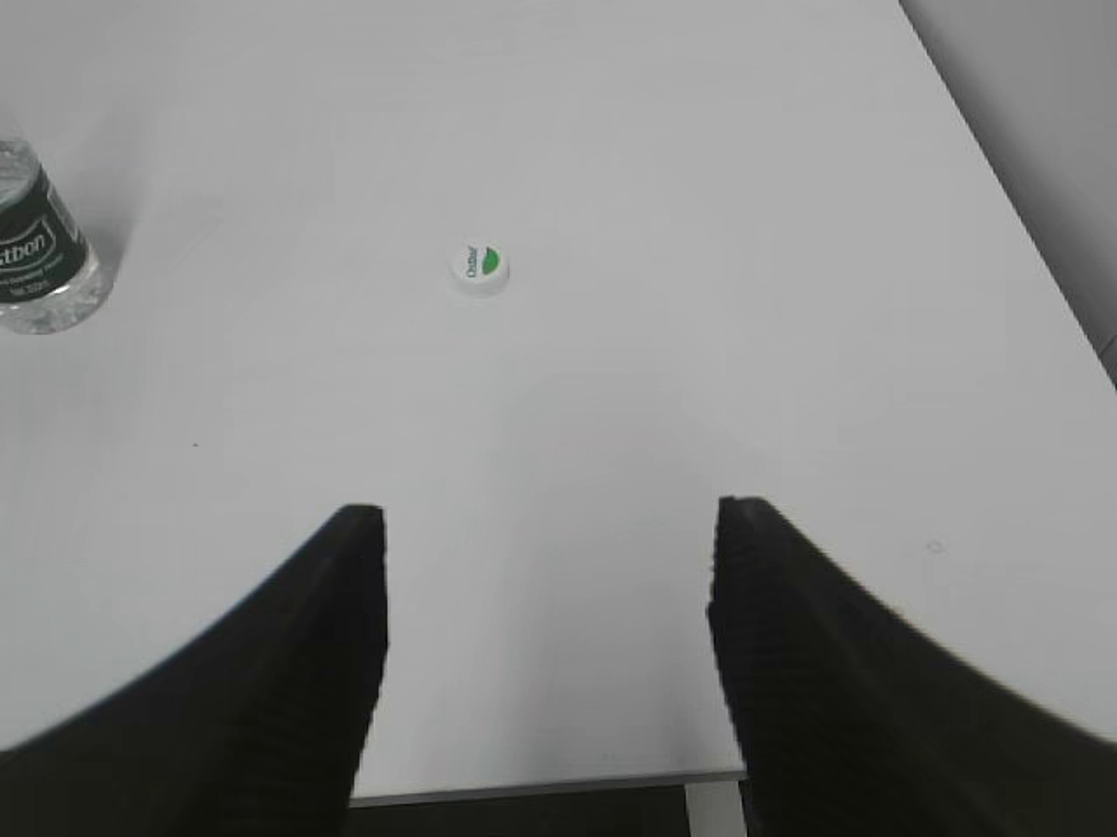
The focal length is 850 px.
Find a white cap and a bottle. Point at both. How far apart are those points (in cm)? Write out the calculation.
White cap: at (479, 265), depth ≈ 46.7 cm
Bottle: at (56, 283), depth ≈ 42.9 cm
Offset in the image plane ≈ 20.6 cm
Depth offset = 46.7 − 42.9 = 3.8 cm
Total distance = √(offset in the image plane² + depth offset²) = √(20.6² + 3.8²) = 20.9 cm
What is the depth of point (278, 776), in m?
0.08
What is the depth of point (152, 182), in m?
0.52
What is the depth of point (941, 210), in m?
0.52
